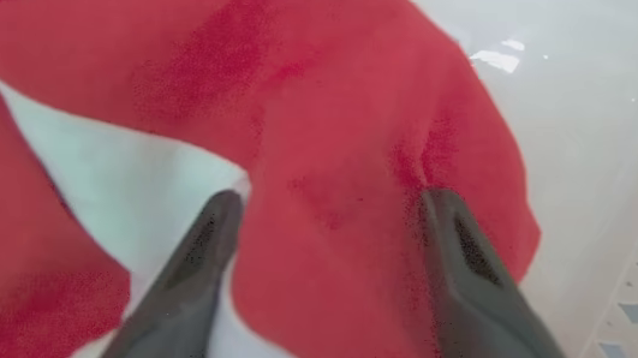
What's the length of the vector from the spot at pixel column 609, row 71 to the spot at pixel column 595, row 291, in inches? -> 2.3 in
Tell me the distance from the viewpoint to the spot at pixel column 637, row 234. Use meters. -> The camera is 0.146 m from the spot at pixel column 637, row 234.
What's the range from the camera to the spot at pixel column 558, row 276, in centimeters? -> Around 15.7 cm.
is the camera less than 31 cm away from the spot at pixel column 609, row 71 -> Yes.
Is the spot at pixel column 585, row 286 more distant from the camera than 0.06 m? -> Yes.
